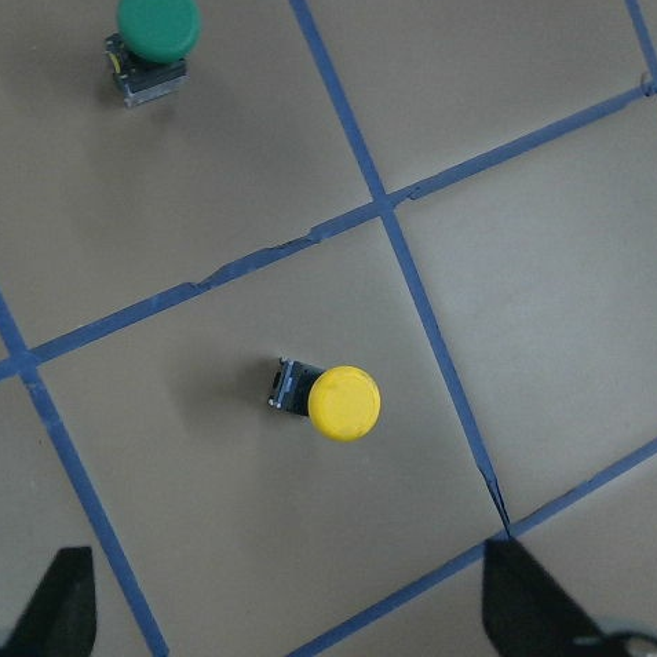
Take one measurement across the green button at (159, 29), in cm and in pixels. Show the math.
Physical span ≈ 3.7 cm
Endpoints: (119, 29), (200, 29)
Span in the image = 200 - 119 = 81 px
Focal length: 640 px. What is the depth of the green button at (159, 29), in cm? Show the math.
Distance = focal length * physical span / span in the image = 640 * 3.7 / 81 = 29.2 cm
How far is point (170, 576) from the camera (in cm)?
38.3
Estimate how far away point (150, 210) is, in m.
0.372
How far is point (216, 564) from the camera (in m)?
0.389
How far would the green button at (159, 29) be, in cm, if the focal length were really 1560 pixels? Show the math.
Distance = focal length * physical span / span in the image = 1560 * 3.7 / 81 = 71.3 cm
